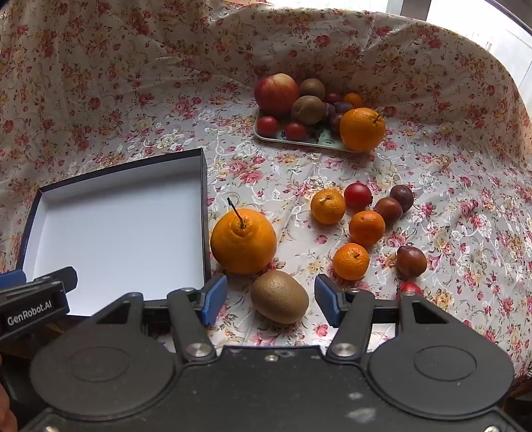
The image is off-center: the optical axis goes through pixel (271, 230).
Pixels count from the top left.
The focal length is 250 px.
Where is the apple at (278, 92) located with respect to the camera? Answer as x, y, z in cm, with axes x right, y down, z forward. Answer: (0.7, -19.2, 34.4)
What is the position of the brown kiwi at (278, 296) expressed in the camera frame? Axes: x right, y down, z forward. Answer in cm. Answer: (0.4, 6.8, 21.0)
